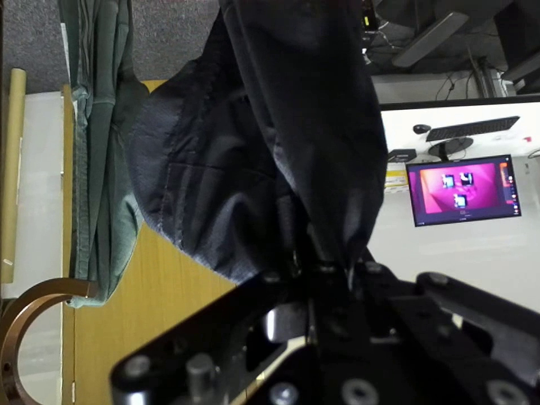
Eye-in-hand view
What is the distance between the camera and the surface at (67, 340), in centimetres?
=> 207.3 centimetres
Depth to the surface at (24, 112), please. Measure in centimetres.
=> 233.8 centimetres
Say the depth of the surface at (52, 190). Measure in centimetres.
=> 234.3 centimetres
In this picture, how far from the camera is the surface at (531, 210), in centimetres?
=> 271.7 centimetres
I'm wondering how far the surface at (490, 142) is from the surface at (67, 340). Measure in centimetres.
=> 271.3 centimetres
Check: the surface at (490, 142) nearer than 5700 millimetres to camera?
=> yes
